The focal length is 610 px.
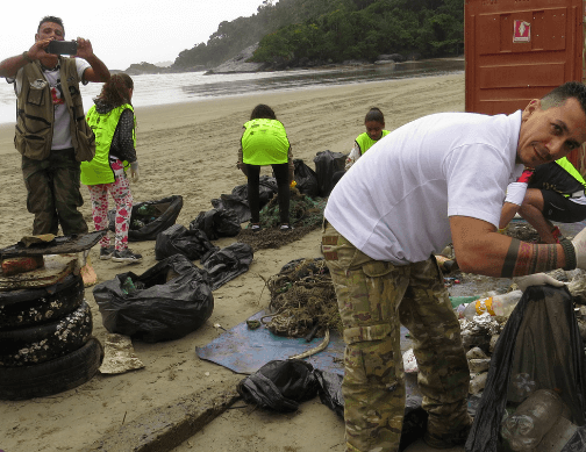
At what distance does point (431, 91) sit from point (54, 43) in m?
17.2

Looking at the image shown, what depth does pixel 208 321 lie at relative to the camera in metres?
4.49

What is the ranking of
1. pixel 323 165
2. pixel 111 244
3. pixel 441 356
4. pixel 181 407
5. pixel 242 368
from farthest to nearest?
pixel 323 165, pixel 111 244, pixel 242 368, pixel 181 407, pixel 441 356

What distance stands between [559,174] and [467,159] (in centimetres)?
283

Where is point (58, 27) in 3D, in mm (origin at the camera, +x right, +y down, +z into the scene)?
(-1812, -1537, 4749)

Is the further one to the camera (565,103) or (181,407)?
(181,407)

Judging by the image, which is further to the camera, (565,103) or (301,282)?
(301,282)

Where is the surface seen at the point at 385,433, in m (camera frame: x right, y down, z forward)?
(0.35, 0.79, 2.30)

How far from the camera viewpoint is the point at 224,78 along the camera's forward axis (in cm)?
5574

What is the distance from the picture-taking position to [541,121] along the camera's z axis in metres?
2.00

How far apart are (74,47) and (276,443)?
3.36m

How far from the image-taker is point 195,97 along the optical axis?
28.3 metres

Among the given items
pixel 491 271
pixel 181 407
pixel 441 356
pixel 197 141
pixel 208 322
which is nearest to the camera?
pixel 491 271

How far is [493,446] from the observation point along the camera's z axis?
7.09 feet

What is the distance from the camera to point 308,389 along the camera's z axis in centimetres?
333

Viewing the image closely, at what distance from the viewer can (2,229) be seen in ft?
23.3

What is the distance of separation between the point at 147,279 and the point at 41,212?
3.29ft

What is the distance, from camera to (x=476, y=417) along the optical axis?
2250mm

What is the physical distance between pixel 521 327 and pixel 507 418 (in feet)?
1.14

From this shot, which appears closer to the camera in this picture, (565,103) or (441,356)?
(565,103)

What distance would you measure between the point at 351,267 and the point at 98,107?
4043 mm

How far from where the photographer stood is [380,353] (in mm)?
2228

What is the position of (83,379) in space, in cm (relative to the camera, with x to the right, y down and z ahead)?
(-124, 91, 360)
